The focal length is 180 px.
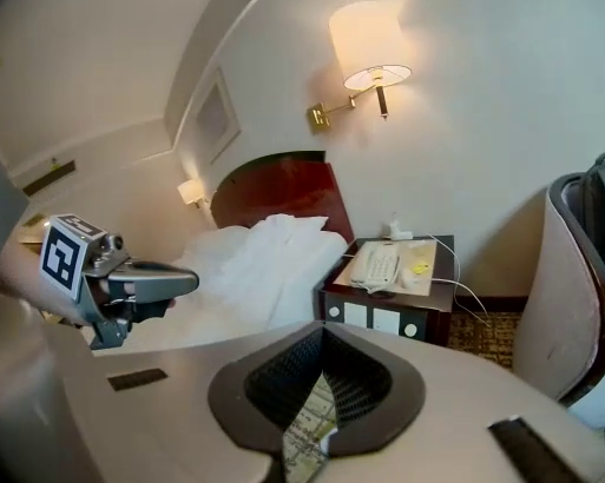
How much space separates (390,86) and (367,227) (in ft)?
2.28

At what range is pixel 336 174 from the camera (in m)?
0.90

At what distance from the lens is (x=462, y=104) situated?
0.39 meters

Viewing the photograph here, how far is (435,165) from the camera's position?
0.57m

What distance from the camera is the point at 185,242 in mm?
2706

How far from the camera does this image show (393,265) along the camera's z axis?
58.5cm

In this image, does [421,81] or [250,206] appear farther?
[250,206]

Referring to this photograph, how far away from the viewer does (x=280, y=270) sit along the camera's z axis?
2.376 feet

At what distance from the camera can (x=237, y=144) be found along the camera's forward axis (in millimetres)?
1299

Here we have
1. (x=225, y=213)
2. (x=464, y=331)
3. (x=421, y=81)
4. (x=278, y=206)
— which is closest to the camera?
(x=421, y=81)

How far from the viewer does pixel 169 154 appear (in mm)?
2435

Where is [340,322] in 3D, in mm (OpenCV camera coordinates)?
(141, 314, 650)

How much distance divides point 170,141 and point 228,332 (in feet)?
10.88

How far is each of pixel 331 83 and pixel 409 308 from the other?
980mm

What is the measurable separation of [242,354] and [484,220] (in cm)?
91.8

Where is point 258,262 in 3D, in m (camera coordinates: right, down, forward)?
(-0.187, 0.089, 0.760)

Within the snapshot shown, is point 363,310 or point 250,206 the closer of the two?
point 363,310

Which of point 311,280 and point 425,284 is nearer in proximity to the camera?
point 425,284

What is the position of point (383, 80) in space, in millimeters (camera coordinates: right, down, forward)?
(281, -582, 460)

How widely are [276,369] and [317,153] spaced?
980 millimetres

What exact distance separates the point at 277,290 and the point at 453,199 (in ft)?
2.66

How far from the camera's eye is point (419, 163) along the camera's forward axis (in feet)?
2.00

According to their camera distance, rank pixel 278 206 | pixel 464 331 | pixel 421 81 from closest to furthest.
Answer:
pixel 421 81
pixel 464 331
pixel 278 206
